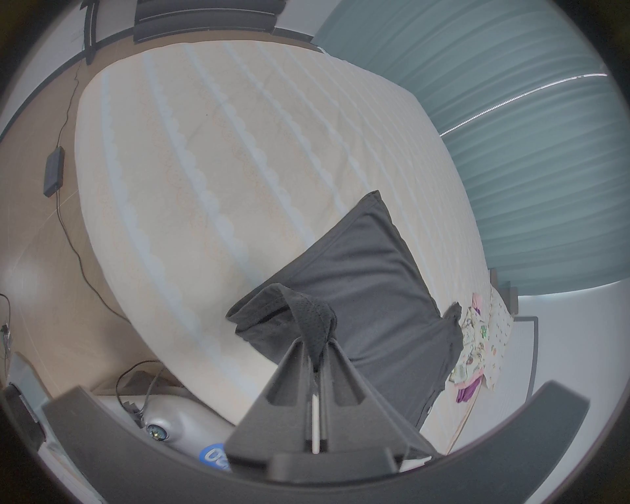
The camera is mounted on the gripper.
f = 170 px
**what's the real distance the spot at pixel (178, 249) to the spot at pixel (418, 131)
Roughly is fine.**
roughly 85 cm

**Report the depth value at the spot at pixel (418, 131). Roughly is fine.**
It's 54 cm away.

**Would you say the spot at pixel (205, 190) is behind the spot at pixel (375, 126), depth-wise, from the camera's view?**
Nope

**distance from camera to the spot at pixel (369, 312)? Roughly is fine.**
Approximately 23 cm.

